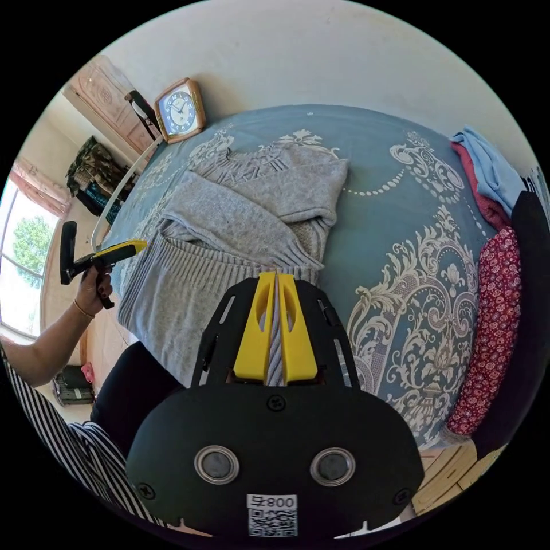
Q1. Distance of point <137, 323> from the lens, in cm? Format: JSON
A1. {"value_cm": 29}

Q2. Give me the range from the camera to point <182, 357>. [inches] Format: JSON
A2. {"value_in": 9}

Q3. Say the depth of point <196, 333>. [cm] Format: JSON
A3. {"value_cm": 25}

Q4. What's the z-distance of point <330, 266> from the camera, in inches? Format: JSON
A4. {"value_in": 9}

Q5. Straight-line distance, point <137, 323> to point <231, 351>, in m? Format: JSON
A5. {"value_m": 0.40}

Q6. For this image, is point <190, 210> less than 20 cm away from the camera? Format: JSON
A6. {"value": false}

